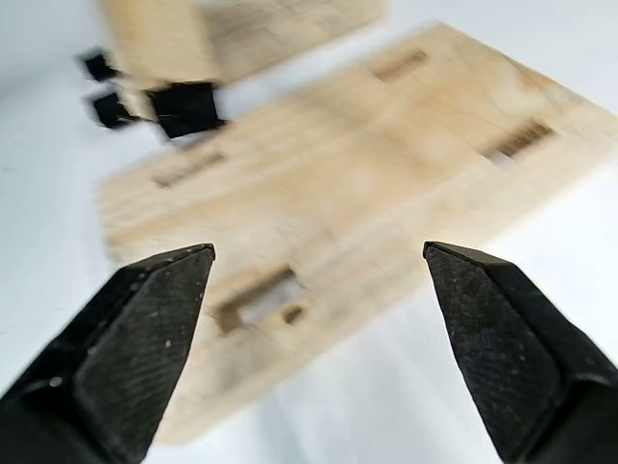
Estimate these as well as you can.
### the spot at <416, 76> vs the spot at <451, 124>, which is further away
The spot at <416, 76>.

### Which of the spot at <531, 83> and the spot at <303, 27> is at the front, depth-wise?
The spot at <531, 83>.

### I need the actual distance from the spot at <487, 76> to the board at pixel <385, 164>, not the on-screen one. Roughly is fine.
About 4 inches.

